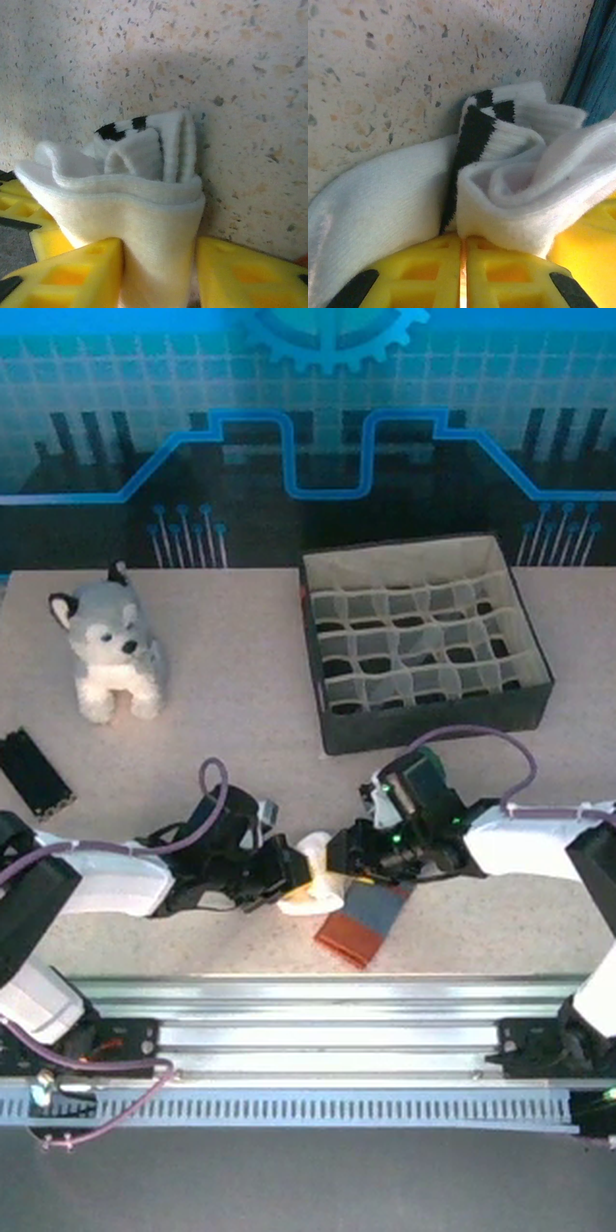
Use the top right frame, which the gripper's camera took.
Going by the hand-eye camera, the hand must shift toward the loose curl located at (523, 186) up.
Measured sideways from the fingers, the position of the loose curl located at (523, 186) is 0.017 meters right.
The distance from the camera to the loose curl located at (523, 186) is 0.071 meters.
